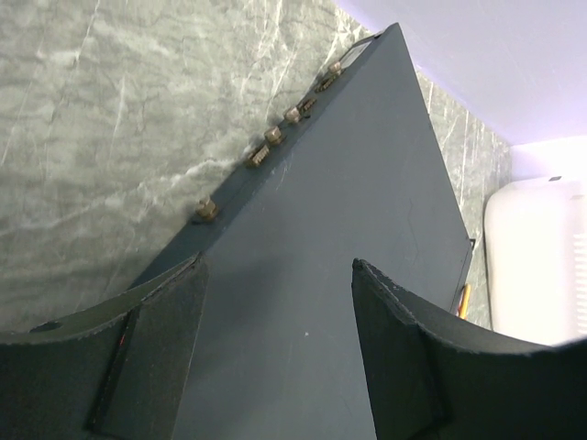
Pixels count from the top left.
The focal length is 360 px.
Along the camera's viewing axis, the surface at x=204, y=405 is 6.1 inches out.
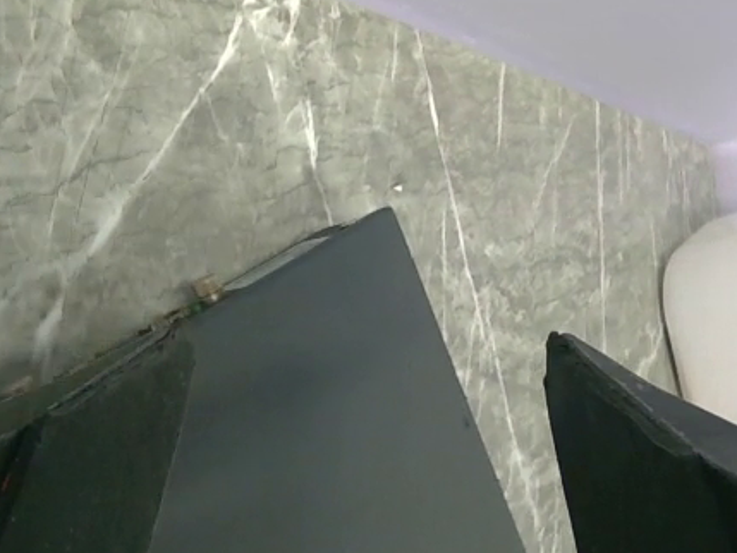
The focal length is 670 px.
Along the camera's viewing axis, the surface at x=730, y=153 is 31.8 inches out.
